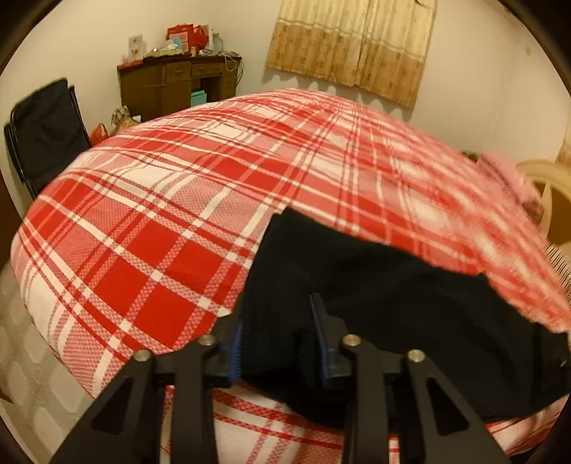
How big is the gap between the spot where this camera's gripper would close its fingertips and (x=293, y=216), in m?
0.06

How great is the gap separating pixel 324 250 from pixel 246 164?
0.15m

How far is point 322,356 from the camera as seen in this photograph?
73 mm

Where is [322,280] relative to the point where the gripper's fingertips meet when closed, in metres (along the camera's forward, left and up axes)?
(0.002, -0.027, 0.011)

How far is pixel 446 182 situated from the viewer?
0.40 meters

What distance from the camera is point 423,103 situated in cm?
146.0

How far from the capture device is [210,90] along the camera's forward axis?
1.70 meters

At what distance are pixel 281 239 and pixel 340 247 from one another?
0.138 feet

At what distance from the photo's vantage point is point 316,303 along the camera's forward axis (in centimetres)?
10.3

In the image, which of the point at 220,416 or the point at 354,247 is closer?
the point at 220,416

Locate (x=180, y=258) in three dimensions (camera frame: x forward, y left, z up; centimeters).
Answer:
(13.8, 6.7, -1.1)

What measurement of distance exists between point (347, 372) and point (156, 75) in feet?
5.84

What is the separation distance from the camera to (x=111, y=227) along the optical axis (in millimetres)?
135

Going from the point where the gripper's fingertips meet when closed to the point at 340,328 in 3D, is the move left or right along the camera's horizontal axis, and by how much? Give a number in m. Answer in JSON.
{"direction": "right", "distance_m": 0.026}

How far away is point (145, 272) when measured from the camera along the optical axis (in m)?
0.12

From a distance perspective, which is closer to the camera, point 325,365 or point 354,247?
point 325,365

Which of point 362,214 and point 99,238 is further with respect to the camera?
point 362,214

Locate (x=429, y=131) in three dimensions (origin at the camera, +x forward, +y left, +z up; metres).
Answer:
(1.616, -1.533, 1.135)

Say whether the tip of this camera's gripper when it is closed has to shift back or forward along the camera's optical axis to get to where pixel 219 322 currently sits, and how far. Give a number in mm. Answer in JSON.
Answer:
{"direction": "back", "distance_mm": 40}

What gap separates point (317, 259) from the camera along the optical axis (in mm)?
139

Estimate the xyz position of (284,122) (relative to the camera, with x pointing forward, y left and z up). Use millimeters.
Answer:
(380, -11, 232)

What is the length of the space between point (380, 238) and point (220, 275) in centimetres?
15.4

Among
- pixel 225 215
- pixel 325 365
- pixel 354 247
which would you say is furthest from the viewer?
pixel 225 215

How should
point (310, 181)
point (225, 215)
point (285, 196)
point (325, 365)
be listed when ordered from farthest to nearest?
point (310, 181)
point (285, 196)
point (225, 215)
point (325, 365)

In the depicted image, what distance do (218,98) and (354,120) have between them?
178.3cm

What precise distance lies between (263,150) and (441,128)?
7.672 ft

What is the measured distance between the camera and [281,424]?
92 millimetres
